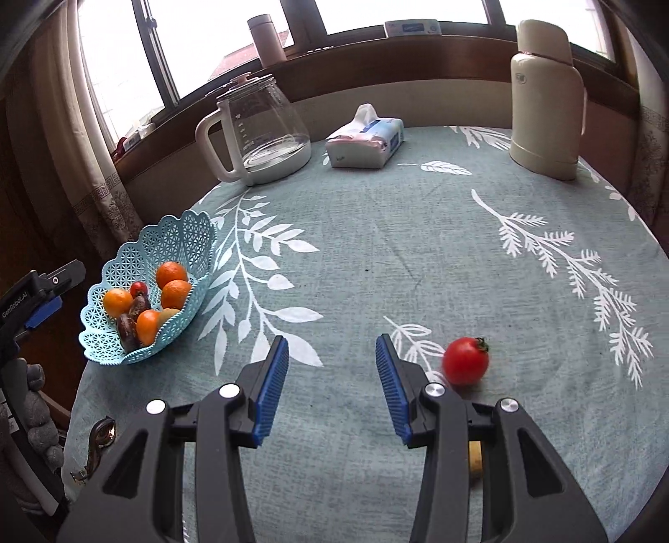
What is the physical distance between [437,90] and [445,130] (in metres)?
0.148

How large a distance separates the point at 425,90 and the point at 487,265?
498mm

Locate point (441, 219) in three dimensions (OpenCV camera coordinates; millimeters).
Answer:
(111, -57, 241)

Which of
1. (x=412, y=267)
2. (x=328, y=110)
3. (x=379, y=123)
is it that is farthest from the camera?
(x=328, y=110)

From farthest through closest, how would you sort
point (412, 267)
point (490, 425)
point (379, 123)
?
point (379, 123), point (412, 267), point (490, 425)

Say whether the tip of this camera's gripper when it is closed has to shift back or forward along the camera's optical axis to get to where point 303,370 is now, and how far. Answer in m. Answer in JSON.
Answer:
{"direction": "forward", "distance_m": 0.042}

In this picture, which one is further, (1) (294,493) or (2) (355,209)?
(2) (355,209)

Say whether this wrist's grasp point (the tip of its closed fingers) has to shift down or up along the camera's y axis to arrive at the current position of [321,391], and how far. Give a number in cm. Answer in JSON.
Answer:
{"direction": "down", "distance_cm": 4.0}

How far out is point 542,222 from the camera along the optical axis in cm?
20.1

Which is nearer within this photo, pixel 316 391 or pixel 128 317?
pixel 316 391

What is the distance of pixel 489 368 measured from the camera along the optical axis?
13.5 cm

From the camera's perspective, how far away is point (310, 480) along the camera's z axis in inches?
4.47

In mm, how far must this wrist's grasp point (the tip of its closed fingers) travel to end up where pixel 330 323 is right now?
65

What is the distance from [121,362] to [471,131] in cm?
61.2

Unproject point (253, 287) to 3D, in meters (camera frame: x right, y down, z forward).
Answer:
(-0.078, 0.012, 0.244)

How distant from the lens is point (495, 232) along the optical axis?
0.689 feet

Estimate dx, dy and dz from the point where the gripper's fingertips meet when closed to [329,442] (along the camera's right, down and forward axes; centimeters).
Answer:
(-0.3, 6.3, 0.2)

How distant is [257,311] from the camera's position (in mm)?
220

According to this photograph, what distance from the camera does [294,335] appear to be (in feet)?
0.640

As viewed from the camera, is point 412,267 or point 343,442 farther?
point 412,267

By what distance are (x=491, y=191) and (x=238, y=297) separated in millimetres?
306

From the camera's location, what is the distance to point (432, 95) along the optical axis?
453mm

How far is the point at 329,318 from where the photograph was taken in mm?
198

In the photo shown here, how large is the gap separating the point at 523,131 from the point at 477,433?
40.6 centimetres

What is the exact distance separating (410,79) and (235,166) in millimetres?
434

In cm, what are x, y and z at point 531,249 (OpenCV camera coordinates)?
(18.2, -2.4, 18.3)

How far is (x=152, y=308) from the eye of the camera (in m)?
0.256
